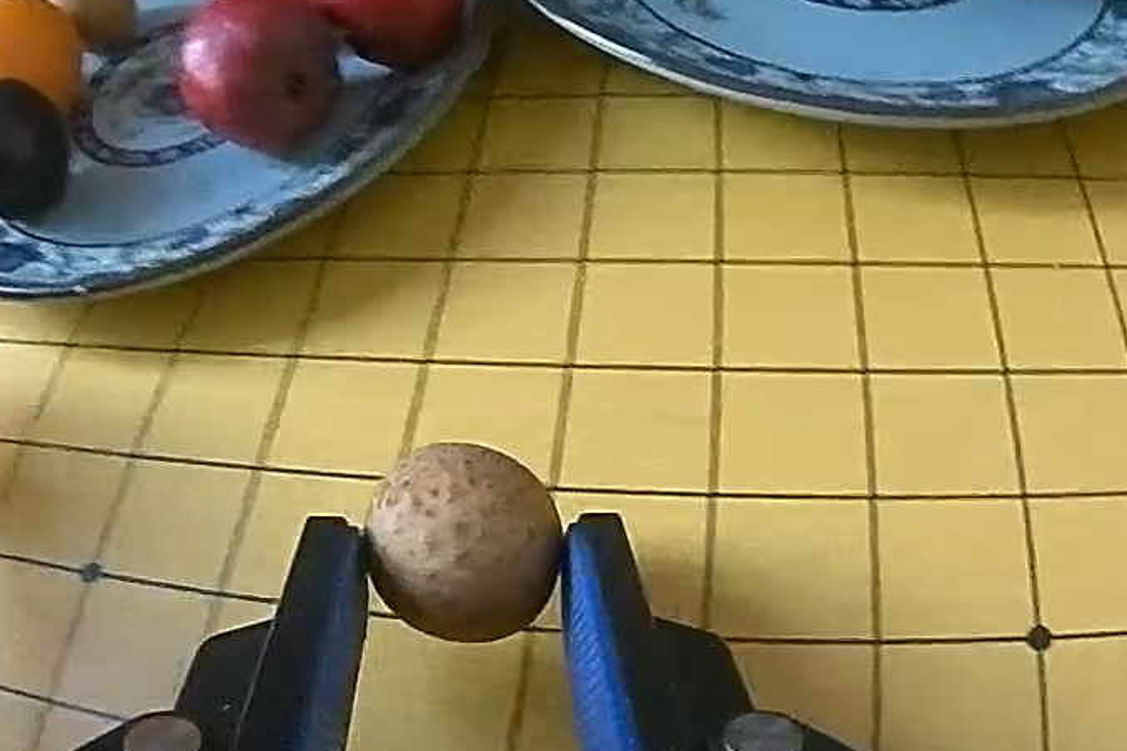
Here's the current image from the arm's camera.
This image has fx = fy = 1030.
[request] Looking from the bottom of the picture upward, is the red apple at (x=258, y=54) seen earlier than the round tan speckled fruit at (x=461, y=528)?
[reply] no
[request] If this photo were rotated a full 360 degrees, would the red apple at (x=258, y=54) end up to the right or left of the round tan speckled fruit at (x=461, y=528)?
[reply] left
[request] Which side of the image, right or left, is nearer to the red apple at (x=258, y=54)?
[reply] left
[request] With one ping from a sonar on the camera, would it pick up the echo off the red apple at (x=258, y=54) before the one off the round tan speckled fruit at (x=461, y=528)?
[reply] no
